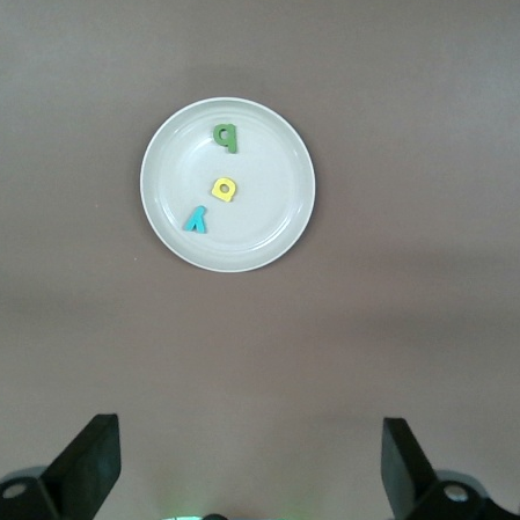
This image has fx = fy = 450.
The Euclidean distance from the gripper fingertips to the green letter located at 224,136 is 16 in.
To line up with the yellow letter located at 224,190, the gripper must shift left.
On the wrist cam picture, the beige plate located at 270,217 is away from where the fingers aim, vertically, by 3 in up.
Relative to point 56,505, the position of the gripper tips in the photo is higher.
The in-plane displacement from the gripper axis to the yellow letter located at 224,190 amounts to 2 in left and 4 in up.
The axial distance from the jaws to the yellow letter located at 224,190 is 15 in.
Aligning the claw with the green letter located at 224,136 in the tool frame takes 2 in left and 7 in up.
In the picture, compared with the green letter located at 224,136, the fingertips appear lower.
